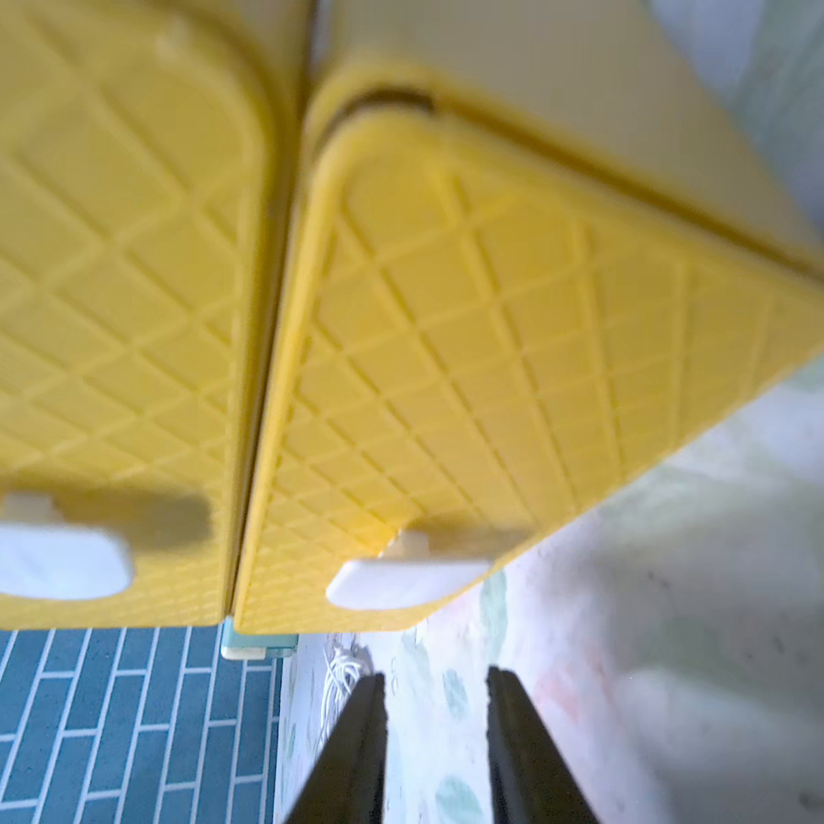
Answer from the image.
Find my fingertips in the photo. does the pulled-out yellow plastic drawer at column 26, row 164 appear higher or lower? higher
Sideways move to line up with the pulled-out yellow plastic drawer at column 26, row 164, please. left: 0.034 m
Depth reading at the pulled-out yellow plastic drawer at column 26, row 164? about 0.039 m
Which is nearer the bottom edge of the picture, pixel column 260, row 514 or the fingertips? the fingertips
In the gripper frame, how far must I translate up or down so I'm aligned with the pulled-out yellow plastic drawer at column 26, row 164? up: 0.089 m
